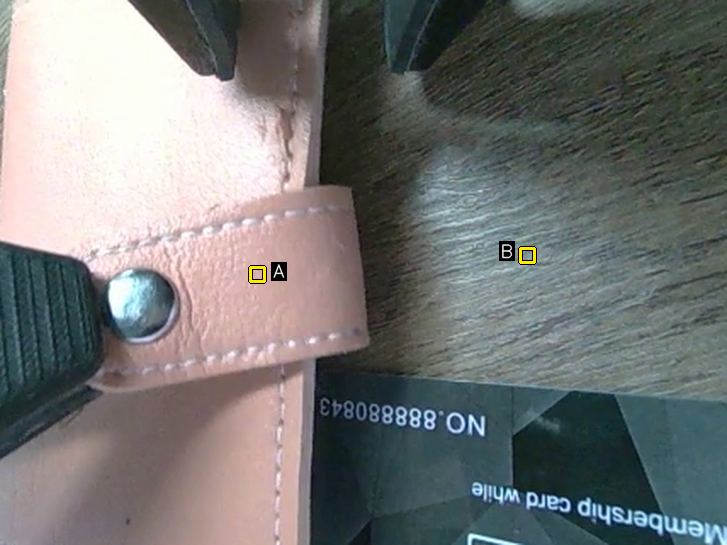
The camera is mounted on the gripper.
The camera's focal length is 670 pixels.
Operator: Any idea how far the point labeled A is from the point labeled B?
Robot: 1.4 in
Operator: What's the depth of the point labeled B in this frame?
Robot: 3.4 in
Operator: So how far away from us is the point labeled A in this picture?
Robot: 3.2 in
